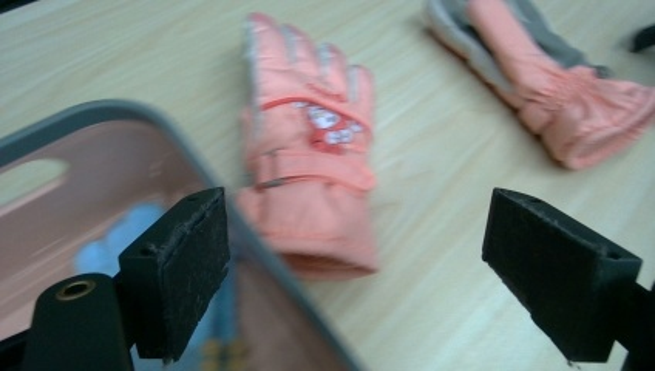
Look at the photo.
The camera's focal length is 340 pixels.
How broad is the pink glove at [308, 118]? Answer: approx. 8.6 cm
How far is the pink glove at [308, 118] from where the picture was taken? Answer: approx. 22.9 cm
